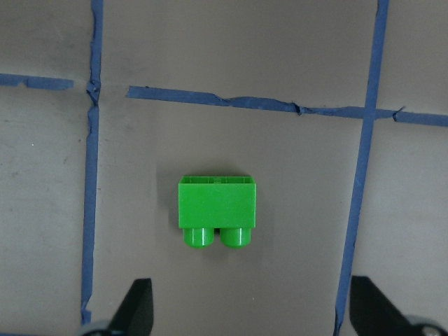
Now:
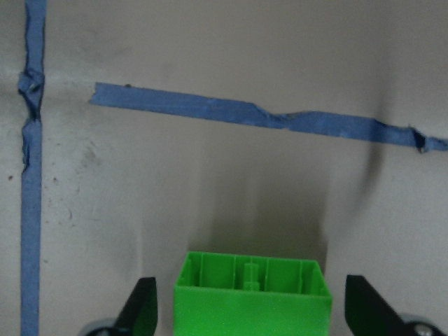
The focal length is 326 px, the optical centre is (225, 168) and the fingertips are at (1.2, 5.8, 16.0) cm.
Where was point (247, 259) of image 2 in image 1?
[215, 177]
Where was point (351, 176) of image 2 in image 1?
[264, 129]
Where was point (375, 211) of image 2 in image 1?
[275, 147]
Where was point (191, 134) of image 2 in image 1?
[181, 111]
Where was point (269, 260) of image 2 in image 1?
[227, 177]
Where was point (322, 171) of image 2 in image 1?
[249, 127]
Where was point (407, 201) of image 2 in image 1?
[290, 141]
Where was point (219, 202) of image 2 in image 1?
[196, 149]
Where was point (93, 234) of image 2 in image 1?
[128, 171]
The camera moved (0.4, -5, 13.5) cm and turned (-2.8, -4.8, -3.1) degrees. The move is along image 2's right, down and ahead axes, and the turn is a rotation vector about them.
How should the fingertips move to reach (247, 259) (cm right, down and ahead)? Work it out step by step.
Same point in image 1: (215, 177)
Lens distortion: small
Corrected for the turn = (215, 177) rotated by (2.8, 4.8, 3.1) degrees = (242, 161)
Disparity in y = 161 - 259 = -98 px
Pixels from centre = 161 - 168 = -7 px
Depth = (focal length * move down - pixels from centre * move ahead) / disparity = (326 * (-5) - (-7) * 13.5) / (-98) = (-1630 - (-94.5)) / (-98) = -1535.5 / (-98) = 15.7 cm
Right of the camera = (x - centre x) * depth / focal length = (247 - 225) * 15.7 / 326 = 1.1 cm
Down from the camera = (y - centre y) * depth / focal length = (259 - 168) * 15.7 / 326 = 4.4 cm
From the fingertips = (right, down, depth) - fingertips = (1.1, 4.4, 15.7) - (1.2, 5.8, 16.0) = (-0.1, -1.4, -0.3) cm
Between the fingers? maybe
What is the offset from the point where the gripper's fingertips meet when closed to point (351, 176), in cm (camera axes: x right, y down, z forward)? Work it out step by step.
Same point in image 1: (264, 129)
Lens distortion: small
Corrected for the turn = (264, 129) rotated by (2.8, 4.8, 3.1) degrees = (295, 115)
Disparity in y = 115 - 176 = -61 px
Pixels from centre = 115 - 168 = -53 px
Depth = (focal length * move down - pixels from centre * move ahead) / disparity = (326 * (-5) - (-53) * 13.5) / (-61) = (-1630 - (-715.5)) / (-61) = -914.5 / (-61) = 15.0 cm
Right of the camera = (x - centre x) * depth / focal length = (351 - 225) * 15.0 / 326 = 5.8 cm
Down from the camera = (y - centre y) * depth / focal length = (176 - 168) * 15.0 / 326 = 0.4 cm
From the fingertips = (right, down, depth) - fingertips = (5.8, 0.4, 15.0) - (1.2, 5.8, 16.0) = (4.6, -5.4, -1.0) cm
Between the fingers? no
